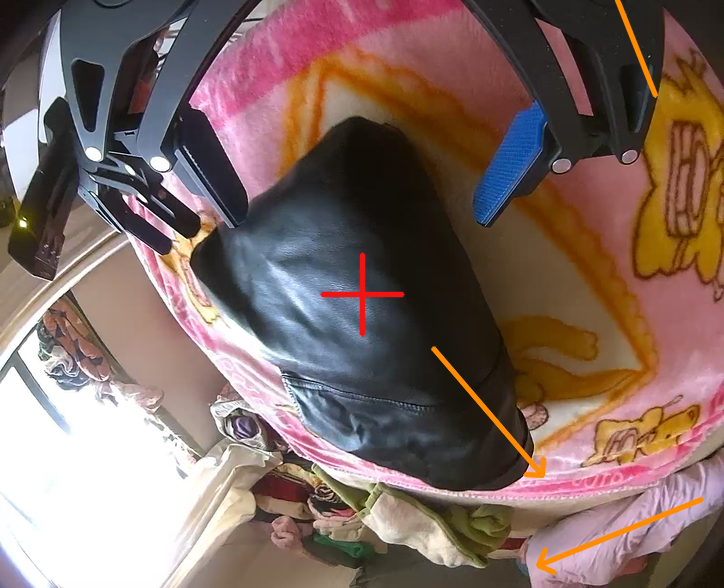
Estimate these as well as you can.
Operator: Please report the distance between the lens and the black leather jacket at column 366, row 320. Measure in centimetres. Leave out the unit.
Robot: 14.2
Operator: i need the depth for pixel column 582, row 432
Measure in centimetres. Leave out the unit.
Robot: 24.3
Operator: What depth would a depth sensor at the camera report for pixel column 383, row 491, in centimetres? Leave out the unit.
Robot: 71.3
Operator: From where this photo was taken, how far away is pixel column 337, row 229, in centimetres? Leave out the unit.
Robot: 12.4
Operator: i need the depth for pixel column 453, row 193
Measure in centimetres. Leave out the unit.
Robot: 16.5
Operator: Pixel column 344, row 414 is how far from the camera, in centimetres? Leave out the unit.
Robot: 20.9
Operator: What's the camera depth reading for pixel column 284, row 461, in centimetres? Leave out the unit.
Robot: 145.3
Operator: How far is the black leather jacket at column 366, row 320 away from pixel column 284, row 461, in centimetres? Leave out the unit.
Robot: 170.6
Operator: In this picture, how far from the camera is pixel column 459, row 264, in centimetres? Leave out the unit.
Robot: 14.7
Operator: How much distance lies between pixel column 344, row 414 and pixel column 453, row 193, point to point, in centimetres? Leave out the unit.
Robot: 18.2
